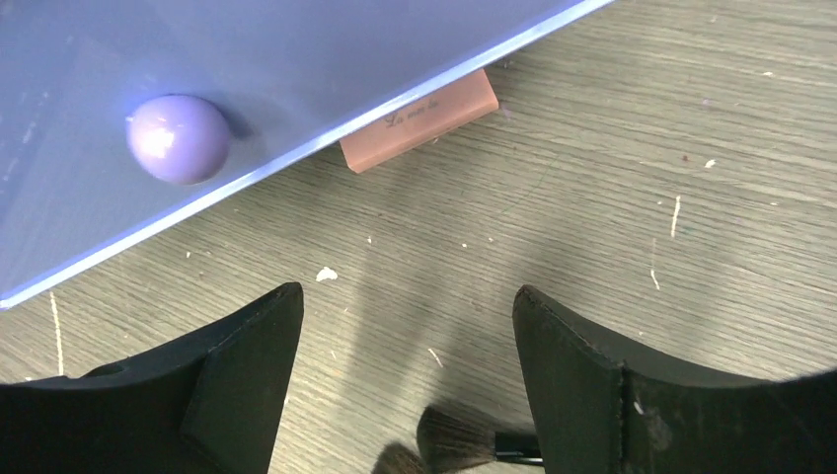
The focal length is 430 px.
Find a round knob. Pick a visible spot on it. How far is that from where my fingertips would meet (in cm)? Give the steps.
Where the fingertips would meet: pixel (404, 294), depth ≈ 14.9 cm
Round knob: pixel (179, 130), depth ≈ 8.2 cm
Forward = object depth − fingertip depth = 8.2 − 14.9 = -6.7 cm
Right of the fingertips ≈ -4.2 cm
Down from the fingertips ≈ -4.0 cm
Straight-line distance = √(forward² + right² + down²) = √((-6.7)² + (-4.2)² + (-4.0)²) = 8.9 cm
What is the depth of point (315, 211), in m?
0.21
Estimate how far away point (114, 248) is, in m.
0.13
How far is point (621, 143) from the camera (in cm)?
17.8
